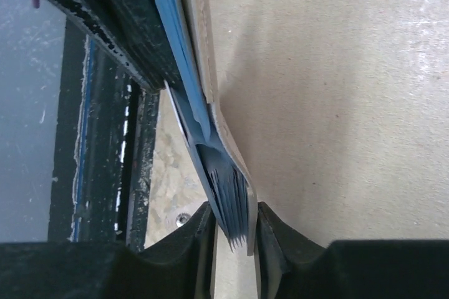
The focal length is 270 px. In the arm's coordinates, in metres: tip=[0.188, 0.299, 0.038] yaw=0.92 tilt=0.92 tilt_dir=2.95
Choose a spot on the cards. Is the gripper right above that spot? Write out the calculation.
Cards: at (225, 199)
Spot straight below the gripper: (259, 211)
Offset right in the picture ≈ 0.013 m (as if seen from straight overhead; perspective puts the point's pixel left of the landing spot)
Offset up in the picture ≈ 0.014 m
Picture right, in the arm's axes = (cos(yaw), sin(yaw)) = (cos(0.92), sin(0.92)) = (0.606, 0.796)
Picture up, in the arm's axes = (-sin(yaw), cos(yaw)) = (-0.796, 0.606)
Move = offset right × picture right + offset up × picture up = 0.013 × (0.606, 0.796) + 0.014 × (-0.796, 0.606) = (-0.003, 0.019) m
Goal = tip + move = (0.188, 0.299) + (-0.003, 0.019) = (0.185, 0.318) m
Distance to move = √((-0.003)² + 0.019²) = 0.019 m
Lined up (within 0.02 m)? 0.019 < 0.02, so yes
